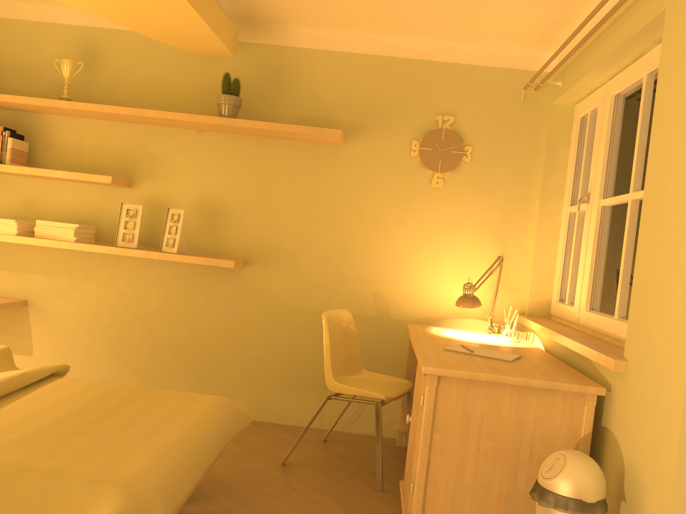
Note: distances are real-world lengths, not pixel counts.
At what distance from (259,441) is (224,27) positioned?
2.28 meters

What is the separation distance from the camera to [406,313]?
12.6 ft

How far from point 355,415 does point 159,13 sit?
248 centimetres

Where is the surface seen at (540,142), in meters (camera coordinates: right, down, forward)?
(1.18, -0.68, 3.79)

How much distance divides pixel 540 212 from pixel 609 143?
0.72 metres

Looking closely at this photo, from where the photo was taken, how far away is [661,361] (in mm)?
1973

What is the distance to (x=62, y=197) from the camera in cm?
396

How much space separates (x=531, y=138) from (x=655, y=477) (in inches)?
91.7

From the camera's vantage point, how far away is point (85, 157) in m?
3.95

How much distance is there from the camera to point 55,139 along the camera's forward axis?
396cm

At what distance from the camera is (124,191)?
12.9 feet

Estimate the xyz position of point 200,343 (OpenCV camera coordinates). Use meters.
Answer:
(-0.88, 0.53, 3.92)

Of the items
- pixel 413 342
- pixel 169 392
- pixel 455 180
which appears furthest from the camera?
pixel 455 180

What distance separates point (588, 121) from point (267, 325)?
2187mm

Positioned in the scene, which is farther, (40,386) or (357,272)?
(357,272)

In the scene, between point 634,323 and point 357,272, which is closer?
point 634,323

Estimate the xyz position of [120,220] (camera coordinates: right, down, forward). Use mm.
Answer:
(-1322, -214, 3782)

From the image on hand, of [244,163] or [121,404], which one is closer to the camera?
[121,404]

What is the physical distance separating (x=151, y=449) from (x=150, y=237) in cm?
215

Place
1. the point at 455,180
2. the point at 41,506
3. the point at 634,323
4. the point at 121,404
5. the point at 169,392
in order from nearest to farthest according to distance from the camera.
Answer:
1. the point at 41,506
2. the point at 634,323
3. the point at 121,404
4. the point at 169,392
5. the point at 455,180

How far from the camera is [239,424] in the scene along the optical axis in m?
2.73

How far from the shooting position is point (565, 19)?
3.22 metres

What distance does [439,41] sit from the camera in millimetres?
3775
